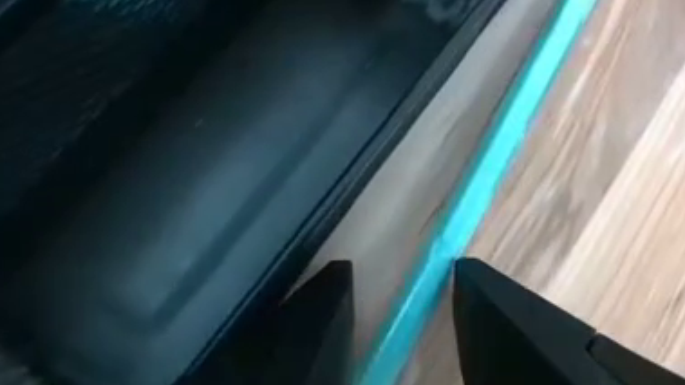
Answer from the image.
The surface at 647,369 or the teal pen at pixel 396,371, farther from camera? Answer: the teal pen at pixel 396,371
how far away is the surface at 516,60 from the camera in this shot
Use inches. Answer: 4.9 inches
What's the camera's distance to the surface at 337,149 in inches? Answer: 4.5 inches
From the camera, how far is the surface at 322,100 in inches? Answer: 4.6 inches
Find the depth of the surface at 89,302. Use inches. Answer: 4.1 inches
